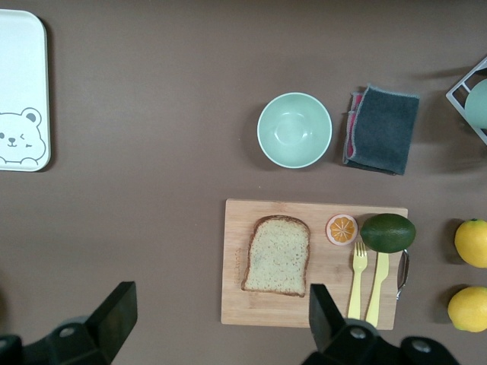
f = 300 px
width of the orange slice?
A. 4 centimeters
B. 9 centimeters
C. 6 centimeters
C. 6 centimeters
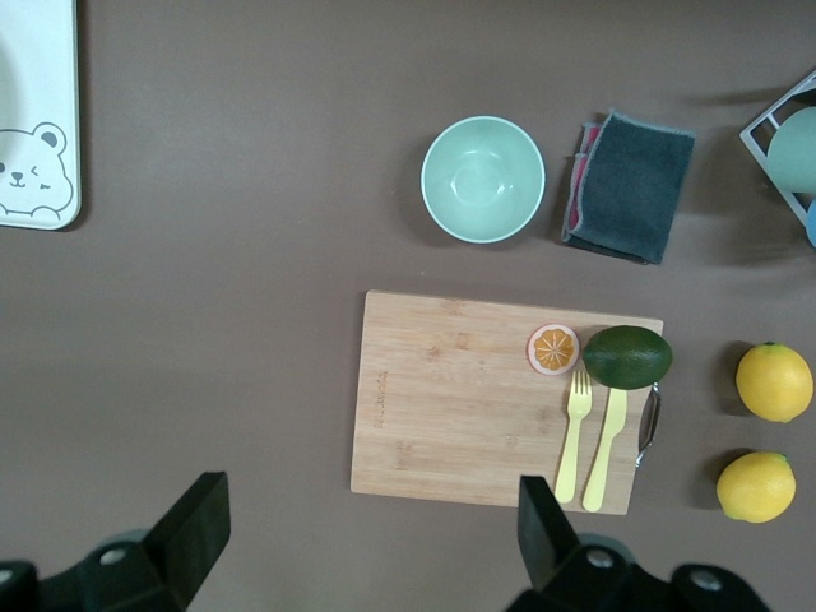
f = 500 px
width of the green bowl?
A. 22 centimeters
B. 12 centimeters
B. 12 centimeters
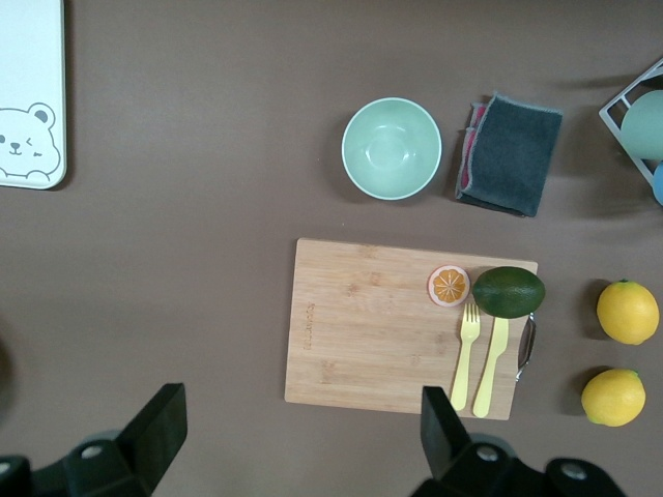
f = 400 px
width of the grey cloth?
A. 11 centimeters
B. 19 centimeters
A. 11 centimeters
